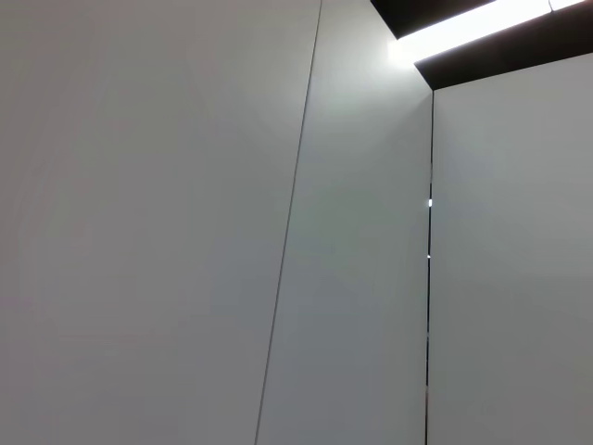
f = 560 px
the spot at (583,105) camera range (centimeters) ... 92.7
the spot at (175,71) distance to camera (centimeters) ... 53.5
camera-to-spot at (212,318) distance (centimeters) ... 54.2
